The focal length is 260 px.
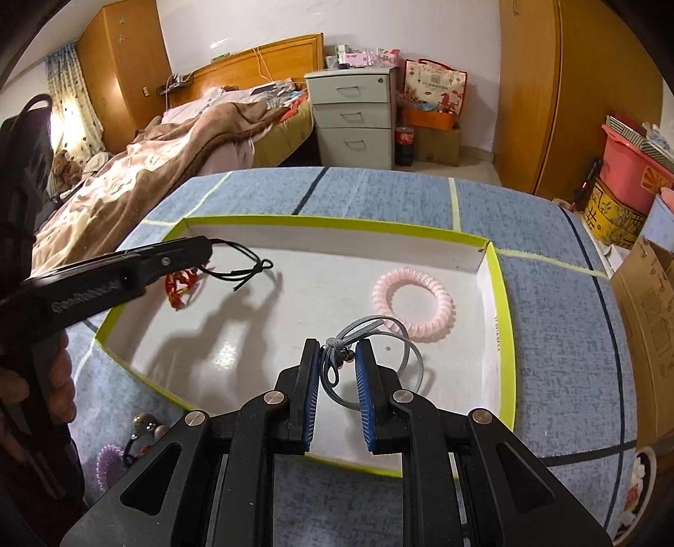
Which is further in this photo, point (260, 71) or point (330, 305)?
point (260, 71)

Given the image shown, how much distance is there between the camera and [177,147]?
2.751 feet

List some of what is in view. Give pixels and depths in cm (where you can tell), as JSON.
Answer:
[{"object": "pink spiral hair tie", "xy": [415, 305]}, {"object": "grey-blue hair tie", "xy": [337, 343]}, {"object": "red knotted ornament", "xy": [181, 284], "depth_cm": 20.2}, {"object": "bed", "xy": [169, 168], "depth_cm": 60.5}, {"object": "purple spiral hair tie", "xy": [110, 459]}, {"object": "pink bin", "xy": [632, 177]}]

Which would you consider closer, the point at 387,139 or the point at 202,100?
the point at 387,139

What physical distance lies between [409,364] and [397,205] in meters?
0.16

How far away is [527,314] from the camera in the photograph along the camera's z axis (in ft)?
0.49

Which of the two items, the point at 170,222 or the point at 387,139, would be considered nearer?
the point at 170,222

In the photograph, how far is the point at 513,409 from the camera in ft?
0.28

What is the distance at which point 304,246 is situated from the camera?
0.679ft

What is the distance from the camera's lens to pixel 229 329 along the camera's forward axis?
171mm

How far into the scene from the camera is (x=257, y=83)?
129.4 cm

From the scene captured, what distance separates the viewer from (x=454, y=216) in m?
0.22

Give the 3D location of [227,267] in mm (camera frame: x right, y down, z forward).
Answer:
(-93, -13, 211)

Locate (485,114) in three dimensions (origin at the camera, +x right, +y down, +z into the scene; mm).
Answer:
(908, -1018, 1124)

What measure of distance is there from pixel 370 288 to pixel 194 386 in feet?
0.45

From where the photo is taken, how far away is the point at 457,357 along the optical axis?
140 mm

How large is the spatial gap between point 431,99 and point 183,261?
148.5 cm

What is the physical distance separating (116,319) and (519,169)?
1281mm
